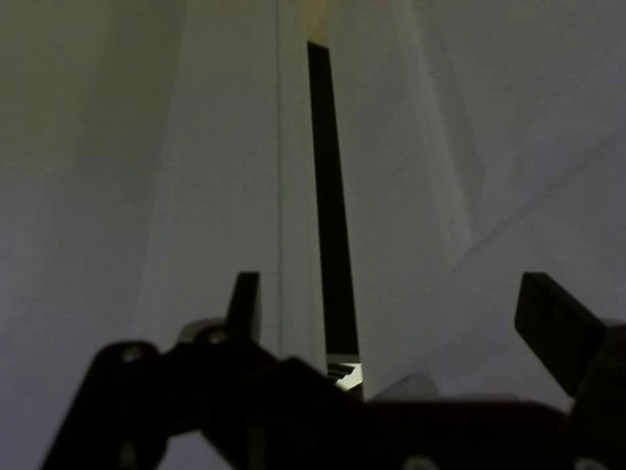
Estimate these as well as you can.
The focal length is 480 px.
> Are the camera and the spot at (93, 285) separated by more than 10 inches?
Yes
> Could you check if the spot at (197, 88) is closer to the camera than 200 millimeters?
No
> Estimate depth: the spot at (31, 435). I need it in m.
Maybe 0.280 meters.
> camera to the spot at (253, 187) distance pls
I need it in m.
Maybe 0.421 meters.
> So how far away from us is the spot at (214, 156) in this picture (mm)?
Estimated at 428 millimeters.
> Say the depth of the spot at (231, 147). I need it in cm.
About 44.0 centimeters from the camera.
